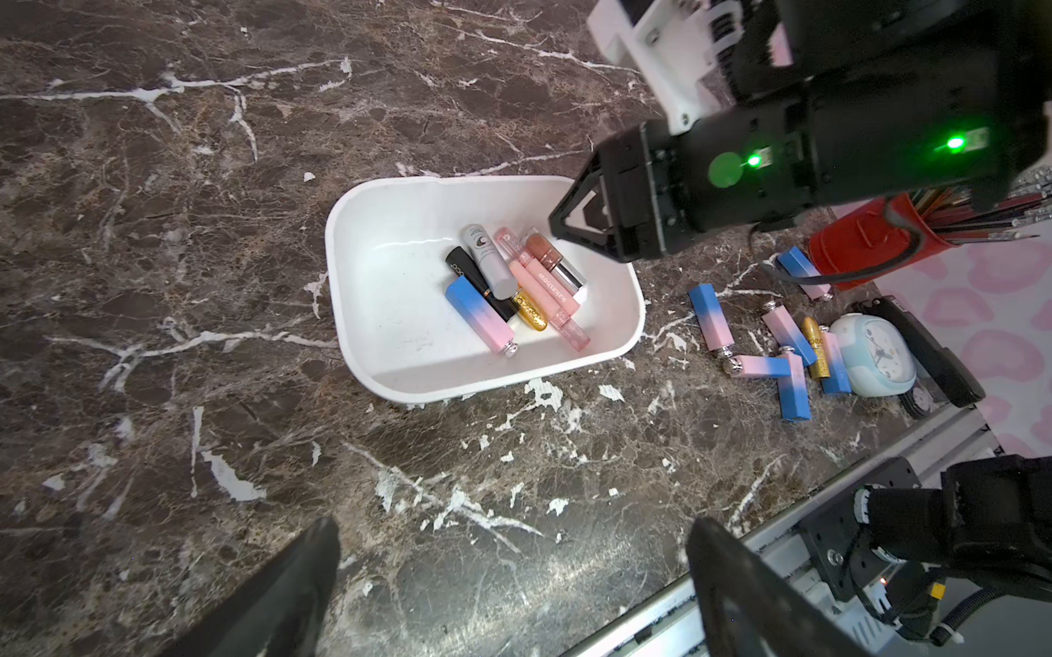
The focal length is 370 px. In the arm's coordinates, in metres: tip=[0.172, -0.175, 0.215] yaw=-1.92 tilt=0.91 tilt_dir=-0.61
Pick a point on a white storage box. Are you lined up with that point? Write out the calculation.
White storage box: pixel (418, 357)
Spot straight below the gripper: (425, 506)
Gap right in the image ~ -0.016 m
Gap up in the image ~ 0.108 m
Image right, in the arm's axes = (cos(yaw), sin(yaw)) = (cos(-1.92), sin(-1.92)) = (-0.342, -0.940)
Image up, in the arm's axes = (-sin(yaw), cos(yaw)) = (0.940, -0.342)
Move = gap right * image right + gap up * image up = -0.016 * (-0.342, -0.940) + 0.108 * (0.940, -0.342) = (0.107, -0.022) m
Target = tip + move = (0.172, -0.175) + (0.107, -0.022) = (0.279, -0.197) m
Length of the move = sqrt(0.107**2 + (-0.022)**2) = 0.109 m
Lined up (within 0.02 m)? 0.109 >= 0.02, so no
